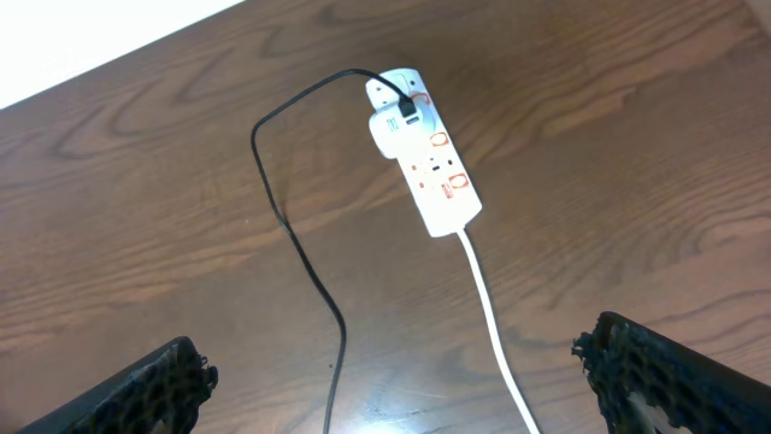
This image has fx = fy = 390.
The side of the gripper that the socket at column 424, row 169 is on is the right.
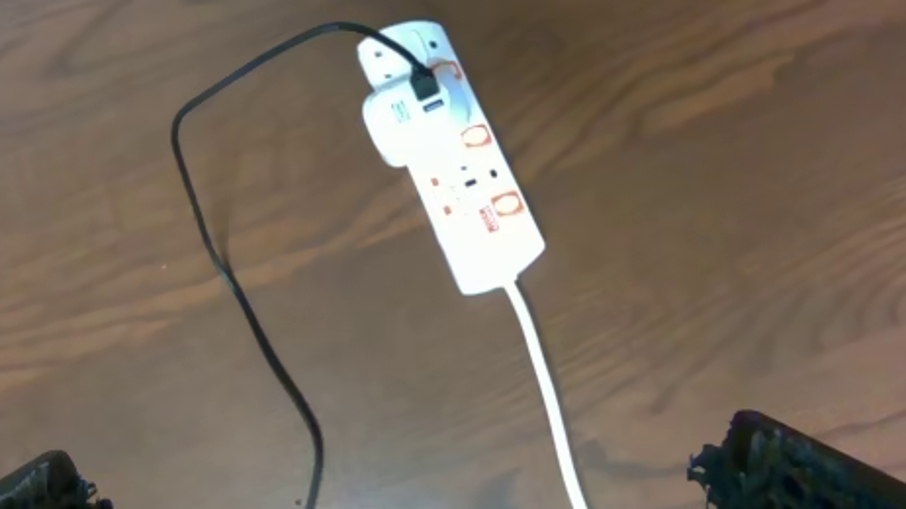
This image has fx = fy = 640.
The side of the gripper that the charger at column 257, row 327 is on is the left.
